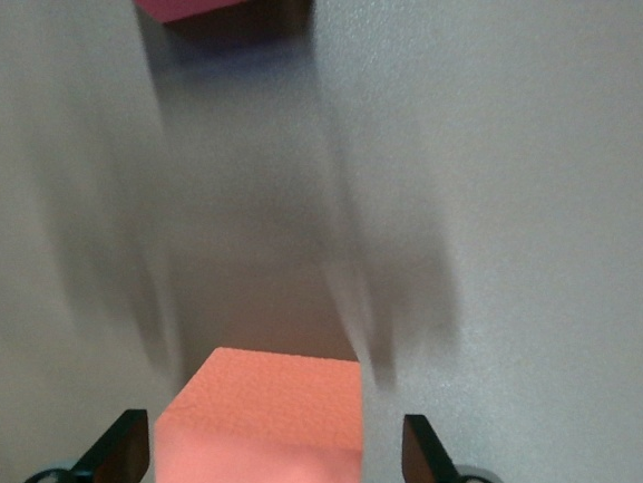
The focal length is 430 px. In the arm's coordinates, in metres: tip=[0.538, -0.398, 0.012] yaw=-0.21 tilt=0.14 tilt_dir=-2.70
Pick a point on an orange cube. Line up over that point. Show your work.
Orange cube: pixel (261, 447)
Where the gripper would land: (276, 436)
Error right in the picture ≈ 0.004 m
Error up in the picture ≈ 0.021 m (measured in the arm's xy plane; from this camera angle, the point appears below the landing spot)
Picture right, in the arm's axes = (cos(yaw), sin(yaw)) = (cos(-0.21), sin(-0.21)) = (0.978, -0.208)
Picture up, in the arm's axes = (-sin(yaw), cos(yaw)) = (0.208, 0.978)
Move = error right × picture right + error up × picture up = 0.004 × (0.978, -0.208) + 0.021 × (0.208, 0.978) = (0.008, 0.020) m
New position = tip + move = (0.538, -0.398) + (0.008, 0.020) = (0.546, -0.378) m
Distance to move = √(0.008² + 0.020²) = 0.022 m
Lined up to begin with (within 0.02 m)? 0.022 ≥ 0.02, so no
